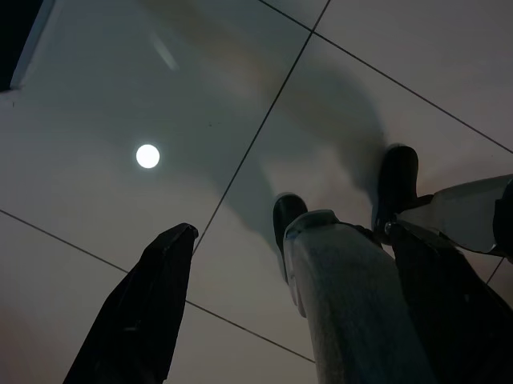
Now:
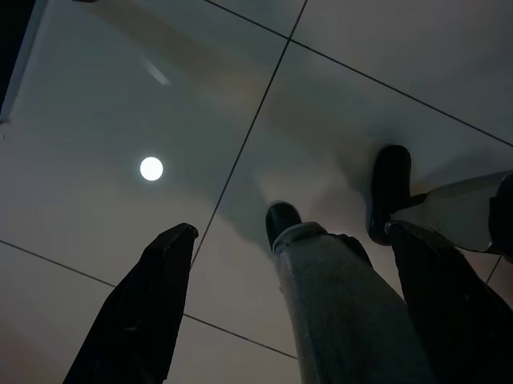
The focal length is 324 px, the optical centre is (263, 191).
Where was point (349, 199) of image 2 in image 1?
[355, 197]
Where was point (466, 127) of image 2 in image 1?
[474, 134]
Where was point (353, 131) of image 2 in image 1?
[364, 130]
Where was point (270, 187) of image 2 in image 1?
[278, 179]
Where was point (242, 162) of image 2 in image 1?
[252, 152]
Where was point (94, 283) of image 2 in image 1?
[98, 263]
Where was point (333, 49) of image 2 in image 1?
[351, 46]
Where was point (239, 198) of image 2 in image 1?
[247, 187]
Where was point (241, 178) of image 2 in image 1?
[250, 168]
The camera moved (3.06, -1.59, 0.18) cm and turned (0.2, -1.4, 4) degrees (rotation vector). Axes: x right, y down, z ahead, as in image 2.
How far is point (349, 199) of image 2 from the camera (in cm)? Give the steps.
In image 1: (355, 197)
Lens distortion: small
Corrected for the turn = (355, 197) rotated by (-0.2, 1.4, -4) degrees = (364, 191)
Parallax in x = 364 - 349 = 15 px
Pixels from centre = 364 - 263 = 101 px
Depth = (focal length * move right - pixels from centre * move ahead) / parallax = (324 * 3.06 - 101 * 0.18) / 15 = (991.44 - 18.18) / 15 = 973.26 / 15 = 64.9 cm
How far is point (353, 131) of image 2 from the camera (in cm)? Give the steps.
In image 1: (364, 130)
Lens distortion: small
Corrected for the turn = (364, 130) rotated by (-0.2, 1.4, -4) degrees = (368, 123)
Parallax in x = 368 - 353 = 15 px
Pixels from centre = 368 - 263 = 105 px
Depth = (focal length * move right - pixels from centre * move ahead) / parallax = (324 * 3.06 - 105 * 0.18) / 15 = (991.44 - 18.9) / 15 = 972.54 / 15 = 64.8 cm
